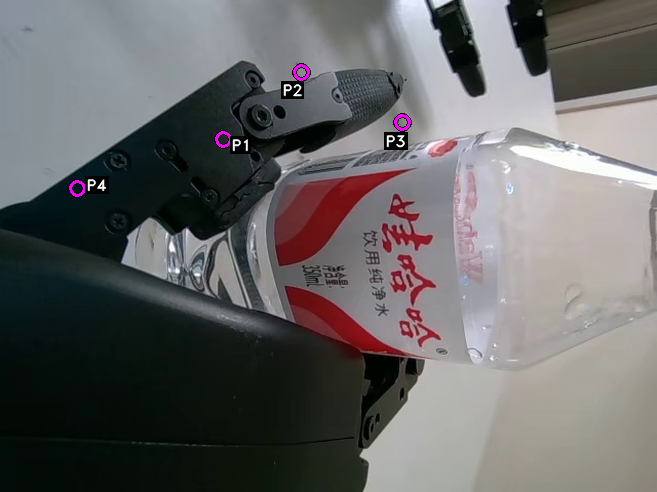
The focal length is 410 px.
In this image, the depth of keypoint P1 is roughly 0.082 meters.
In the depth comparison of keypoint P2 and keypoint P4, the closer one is keypoint P4.
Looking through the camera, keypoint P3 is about 0.395 meters away.
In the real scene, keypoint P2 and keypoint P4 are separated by 0.243 meters, point to point.
